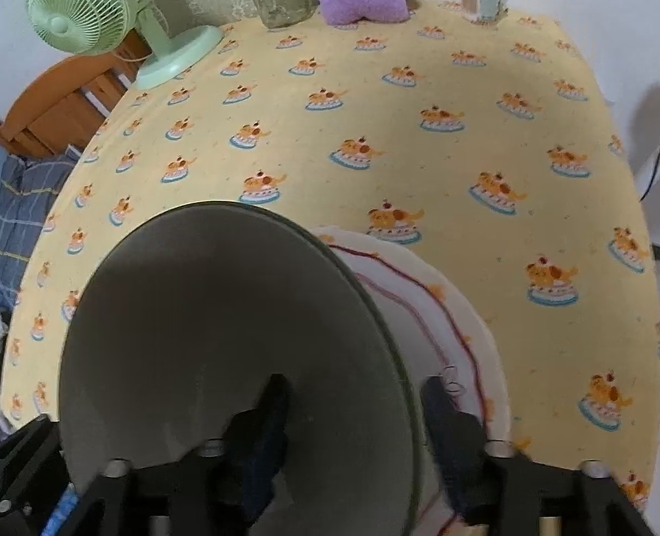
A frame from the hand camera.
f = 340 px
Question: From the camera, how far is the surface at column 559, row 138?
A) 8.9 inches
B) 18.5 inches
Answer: A

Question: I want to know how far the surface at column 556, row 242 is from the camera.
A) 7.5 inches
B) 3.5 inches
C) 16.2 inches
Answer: A

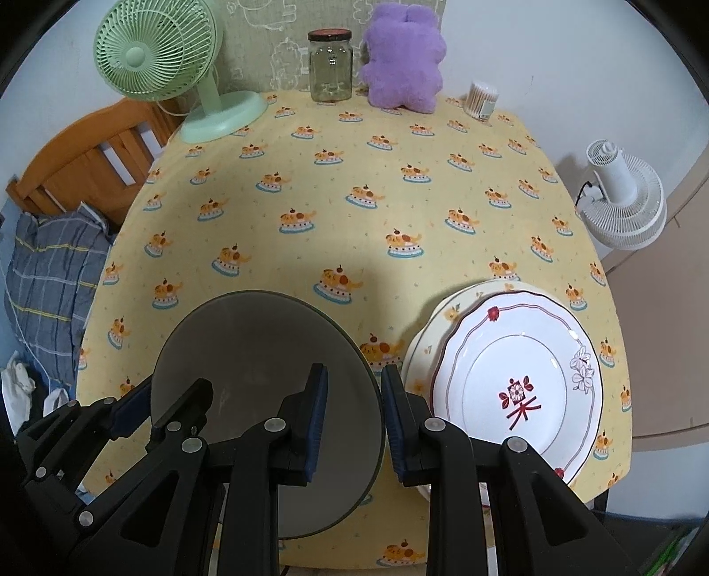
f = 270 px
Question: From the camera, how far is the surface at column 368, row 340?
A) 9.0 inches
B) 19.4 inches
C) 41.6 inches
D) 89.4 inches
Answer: A

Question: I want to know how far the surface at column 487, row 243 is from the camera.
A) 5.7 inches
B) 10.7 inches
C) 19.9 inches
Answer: B

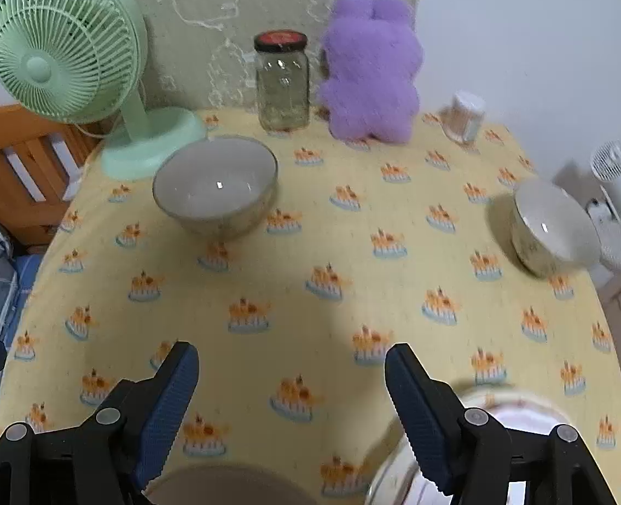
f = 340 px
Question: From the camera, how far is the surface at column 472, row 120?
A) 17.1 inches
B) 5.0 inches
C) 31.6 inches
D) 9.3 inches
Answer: A

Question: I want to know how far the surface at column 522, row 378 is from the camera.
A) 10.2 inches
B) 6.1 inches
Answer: A

